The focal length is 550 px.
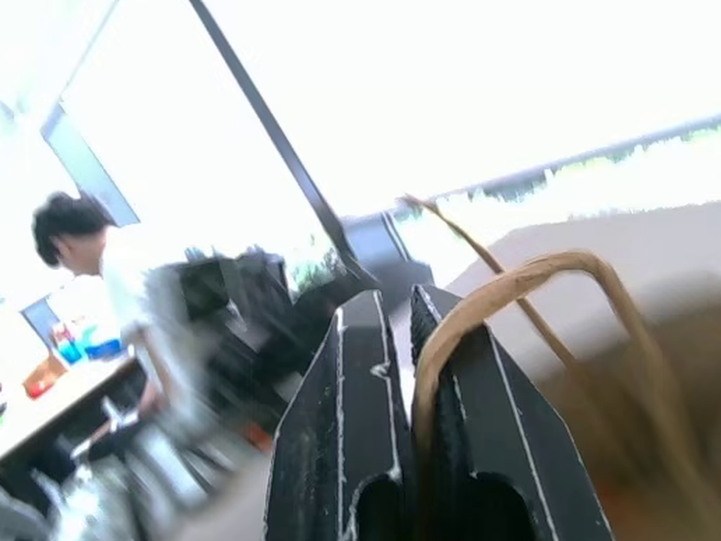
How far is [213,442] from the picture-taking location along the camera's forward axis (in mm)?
280

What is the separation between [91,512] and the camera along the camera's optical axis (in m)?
0.35

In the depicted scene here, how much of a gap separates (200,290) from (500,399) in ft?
0.78

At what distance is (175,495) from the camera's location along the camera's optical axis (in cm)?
31.1

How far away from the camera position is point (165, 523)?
316mm

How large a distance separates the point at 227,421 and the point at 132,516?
0.12 m

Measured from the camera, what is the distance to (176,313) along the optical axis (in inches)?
10.93

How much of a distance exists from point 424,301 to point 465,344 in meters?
0.01

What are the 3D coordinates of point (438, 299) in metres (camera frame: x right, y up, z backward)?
(0.011, -0.004, -0.082)

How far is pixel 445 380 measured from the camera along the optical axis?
70 millimetres

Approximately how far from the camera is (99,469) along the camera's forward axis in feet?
1.18

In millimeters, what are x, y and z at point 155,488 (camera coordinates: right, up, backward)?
(-118, -125, -316)

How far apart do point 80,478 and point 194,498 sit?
0.454ft

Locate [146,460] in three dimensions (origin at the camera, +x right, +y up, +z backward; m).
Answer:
(-0.122, -0.108, -0.314)

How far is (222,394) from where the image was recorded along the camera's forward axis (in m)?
0.27

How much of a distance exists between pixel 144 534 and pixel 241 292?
17.3 centimetres

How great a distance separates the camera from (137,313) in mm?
286
